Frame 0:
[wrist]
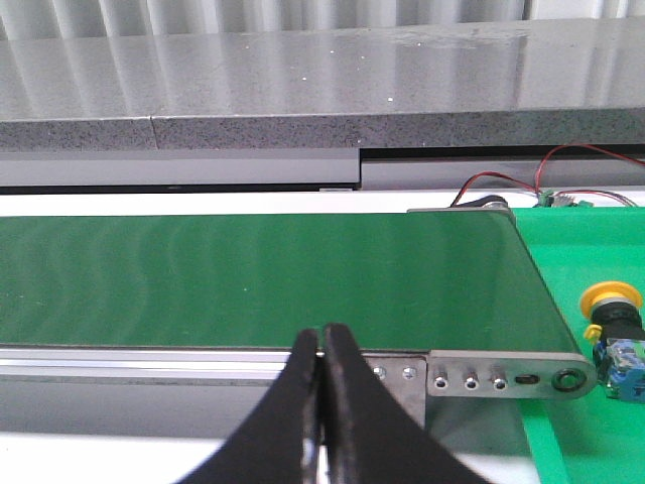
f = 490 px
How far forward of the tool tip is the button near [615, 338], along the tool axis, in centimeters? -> 17 centimetres in the pointing direction.
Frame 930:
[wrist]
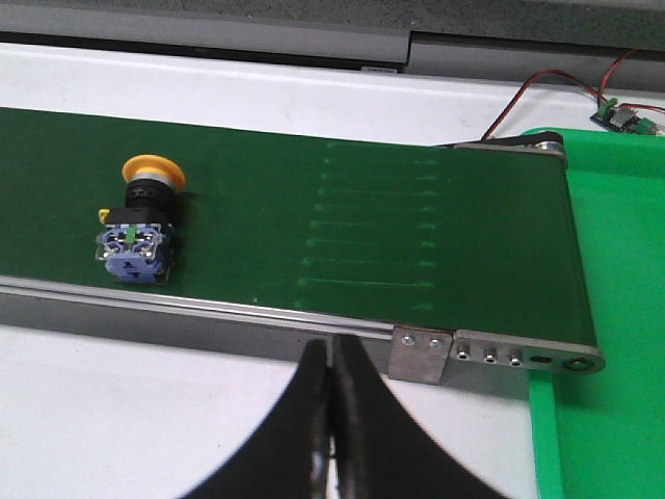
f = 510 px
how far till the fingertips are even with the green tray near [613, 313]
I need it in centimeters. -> 22 centimetres in the pointing direction.
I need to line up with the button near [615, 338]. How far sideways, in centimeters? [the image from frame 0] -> It's 18 centimetres right.
